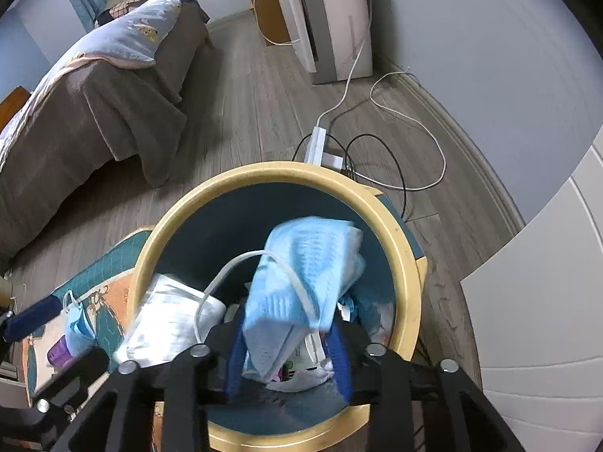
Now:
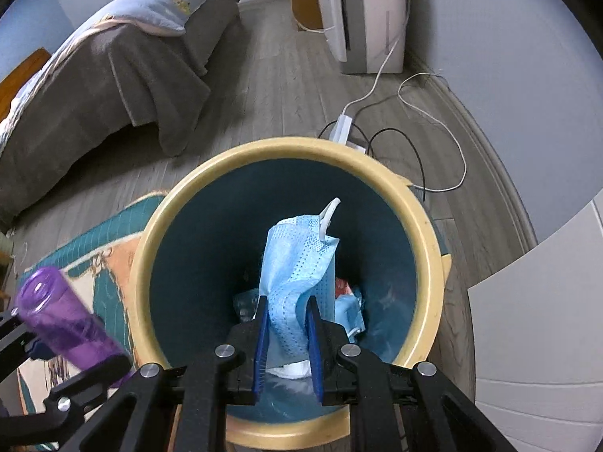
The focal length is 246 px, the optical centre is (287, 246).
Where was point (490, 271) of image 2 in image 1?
[480, 260]
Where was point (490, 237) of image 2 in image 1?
[478, 227]
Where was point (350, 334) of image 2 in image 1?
hidden
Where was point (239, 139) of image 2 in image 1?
[219, 162]
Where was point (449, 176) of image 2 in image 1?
[429, 173]
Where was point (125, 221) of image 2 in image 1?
[117, 258]
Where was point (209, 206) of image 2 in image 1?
[193, 237]
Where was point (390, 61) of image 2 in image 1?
[358, 65]
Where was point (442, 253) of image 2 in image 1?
[416, 257]
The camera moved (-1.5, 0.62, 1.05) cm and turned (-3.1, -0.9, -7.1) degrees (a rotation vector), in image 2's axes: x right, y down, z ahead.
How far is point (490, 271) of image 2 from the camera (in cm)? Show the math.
Match in image 1: (480, 260)
Lens distortion: too large to triangulate
Depth: about 36.2 cm
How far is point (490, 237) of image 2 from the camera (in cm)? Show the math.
Match in image 1: (478, 227)
Lens distortion: too large to triangulate
Depth: about 38.6 cm
